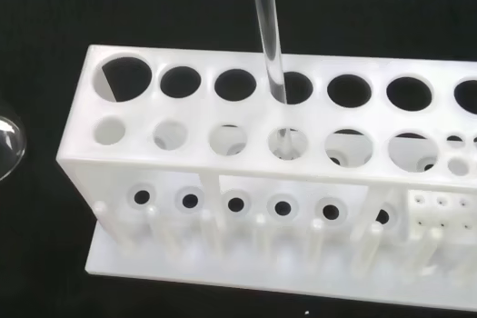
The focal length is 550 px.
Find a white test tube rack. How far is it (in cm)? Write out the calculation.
Position in the image: (187, 214)
Endpoints: (278, 291), (289, 54)
Apparent span = √((289 − 278)² + (291 − 54)²) = 237 px
Real span ≈ 13.2 cm
Depth = focal length × real span / apparent span = 550 × 13.2 / 237 = 30.6 cm
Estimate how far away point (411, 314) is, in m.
0.304
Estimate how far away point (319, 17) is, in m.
0.413
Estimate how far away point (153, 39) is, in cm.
41.2
